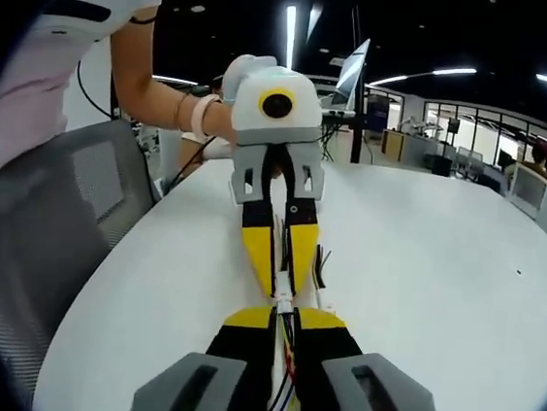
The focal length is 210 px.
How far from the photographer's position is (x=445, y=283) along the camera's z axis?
5.98 inches

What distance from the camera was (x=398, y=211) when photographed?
304mm

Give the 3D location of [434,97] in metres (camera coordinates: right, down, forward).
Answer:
(4.741, -3.325, 4.010)

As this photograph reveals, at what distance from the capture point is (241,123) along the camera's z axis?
6.00 inches

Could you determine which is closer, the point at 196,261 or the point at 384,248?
the point at 196,261

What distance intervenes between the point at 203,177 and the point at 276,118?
331mm

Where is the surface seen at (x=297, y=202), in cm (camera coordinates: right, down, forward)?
(1.8, -0.2, 15.1)

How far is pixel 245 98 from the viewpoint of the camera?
0.453ft

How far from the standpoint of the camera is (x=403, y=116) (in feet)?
16.776

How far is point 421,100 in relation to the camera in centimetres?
448.3

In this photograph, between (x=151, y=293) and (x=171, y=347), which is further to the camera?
(x=151, y=293)

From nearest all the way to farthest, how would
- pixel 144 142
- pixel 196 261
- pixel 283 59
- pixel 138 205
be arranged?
pixel 196 261 < pixel 138 205 < pixel 144 142 < pixel 283 59

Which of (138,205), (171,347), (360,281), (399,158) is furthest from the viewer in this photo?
(399,158)

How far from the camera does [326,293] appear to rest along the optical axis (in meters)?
0.160

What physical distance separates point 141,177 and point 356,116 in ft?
2.008

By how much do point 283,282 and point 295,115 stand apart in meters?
0.122

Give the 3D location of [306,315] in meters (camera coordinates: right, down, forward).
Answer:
(0.018, 0.058, 0.096)

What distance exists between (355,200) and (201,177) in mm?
324

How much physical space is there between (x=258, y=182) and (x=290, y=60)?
6.031 m

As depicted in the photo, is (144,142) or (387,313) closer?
(387,313)

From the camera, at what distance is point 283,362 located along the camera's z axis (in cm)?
10.1

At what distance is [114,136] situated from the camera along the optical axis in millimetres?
240

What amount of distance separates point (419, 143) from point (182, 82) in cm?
655.9
